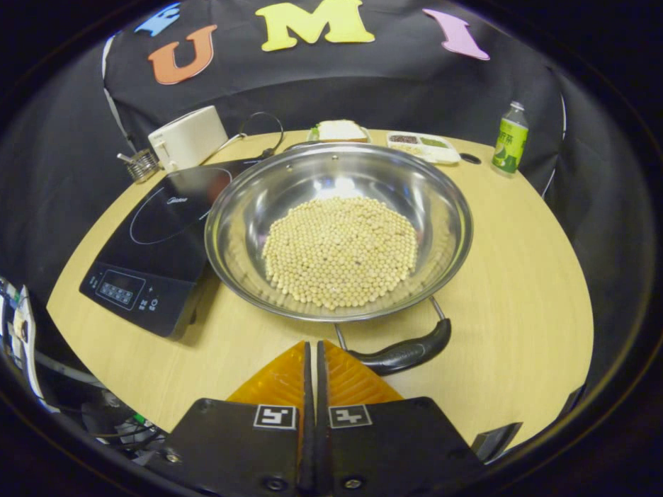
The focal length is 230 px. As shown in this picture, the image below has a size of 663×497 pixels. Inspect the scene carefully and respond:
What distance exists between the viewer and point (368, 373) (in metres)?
0.102

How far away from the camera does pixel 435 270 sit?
20.7cm

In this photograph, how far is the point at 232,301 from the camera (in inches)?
9.37

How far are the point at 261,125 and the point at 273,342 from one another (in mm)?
812

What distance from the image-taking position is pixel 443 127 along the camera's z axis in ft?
2.019

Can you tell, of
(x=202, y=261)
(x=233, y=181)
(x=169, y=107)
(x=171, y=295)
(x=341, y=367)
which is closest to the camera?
(x=341, y=367)

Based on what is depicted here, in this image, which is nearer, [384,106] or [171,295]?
[171,295]

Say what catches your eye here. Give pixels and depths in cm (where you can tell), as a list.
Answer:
- white toaster (188,136): 43.0 cm
- snack tray (418,144): 46.2 cm
- black induction cooktop (160,236): 25.0 cm
- wooden table (514,293)
- small wire coil (142,166)
- wide steel pot (337,233): 27.3 cm

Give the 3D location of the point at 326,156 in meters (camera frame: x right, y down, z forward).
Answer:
(-0.004, -0.154, 0.311)

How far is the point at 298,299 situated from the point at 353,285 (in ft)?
0.187

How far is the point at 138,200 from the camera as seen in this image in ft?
1.431

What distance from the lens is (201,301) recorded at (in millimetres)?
238

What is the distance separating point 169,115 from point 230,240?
86.8 centimetres

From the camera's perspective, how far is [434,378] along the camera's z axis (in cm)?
16.4

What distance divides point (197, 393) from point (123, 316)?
0.426 feet

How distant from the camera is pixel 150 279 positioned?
0.201 meters

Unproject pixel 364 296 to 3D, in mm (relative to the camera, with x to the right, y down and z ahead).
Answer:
(33, 53, 218)
